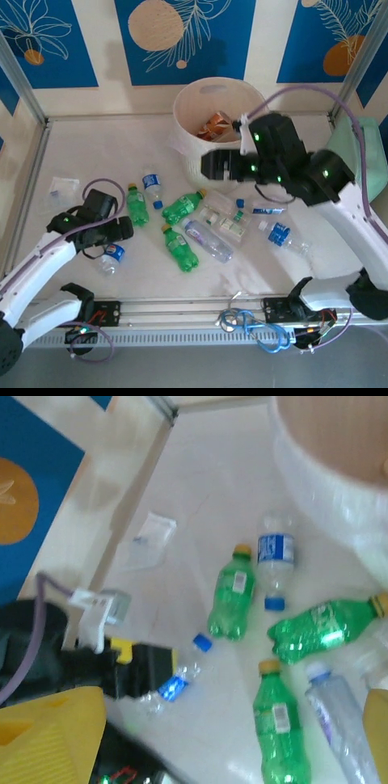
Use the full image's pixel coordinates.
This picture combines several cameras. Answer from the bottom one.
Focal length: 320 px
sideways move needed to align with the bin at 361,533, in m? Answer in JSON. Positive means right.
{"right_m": 0.081}
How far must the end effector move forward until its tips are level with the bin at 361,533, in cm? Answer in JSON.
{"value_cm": 12.8}
